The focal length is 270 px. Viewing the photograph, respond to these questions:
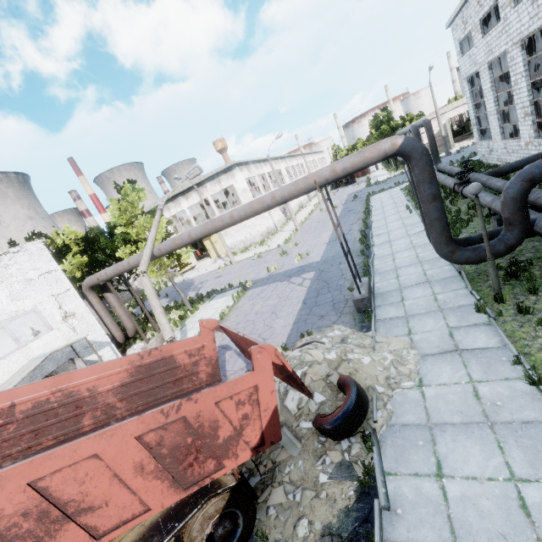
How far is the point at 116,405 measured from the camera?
6234 mm

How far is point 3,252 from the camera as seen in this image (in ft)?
39.7

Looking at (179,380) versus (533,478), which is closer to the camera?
(533,478)

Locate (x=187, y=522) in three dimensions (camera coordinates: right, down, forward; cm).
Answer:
(-131, 395, 426)

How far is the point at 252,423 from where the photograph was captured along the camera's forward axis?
4711 mm

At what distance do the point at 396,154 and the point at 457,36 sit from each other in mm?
22304

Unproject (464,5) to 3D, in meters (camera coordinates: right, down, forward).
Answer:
(13.12, -18.00, 18.38)

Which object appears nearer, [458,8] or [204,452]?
[204,452]

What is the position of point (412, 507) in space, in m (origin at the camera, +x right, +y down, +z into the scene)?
(2.30, 3.84, 4.40)

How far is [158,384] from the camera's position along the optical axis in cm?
671

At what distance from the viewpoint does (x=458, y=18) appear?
65.1 feet

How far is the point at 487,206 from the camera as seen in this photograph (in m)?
11.7

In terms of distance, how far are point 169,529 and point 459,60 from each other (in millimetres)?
32325

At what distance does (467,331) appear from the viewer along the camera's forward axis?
718 cm

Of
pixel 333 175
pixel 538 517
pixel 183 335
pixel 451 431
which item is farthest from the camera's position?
pixel 183 335

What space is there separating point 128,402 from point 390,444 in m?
5.84

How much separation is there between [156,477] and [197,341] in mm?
3520

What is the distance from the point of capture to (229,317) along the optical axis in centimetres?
1569

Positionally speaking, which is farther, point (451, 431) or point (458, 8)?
point (458, 8)

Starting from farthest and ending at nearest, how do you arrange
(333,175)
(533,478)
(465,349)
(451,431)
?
(333,175), (465,349), (451,431), (533,478)

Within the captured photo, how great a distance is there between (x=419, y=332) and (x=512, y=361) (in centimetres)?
231

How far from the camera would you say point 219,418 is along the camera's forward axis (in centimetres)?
436

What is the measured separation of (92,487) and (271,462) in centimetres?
370
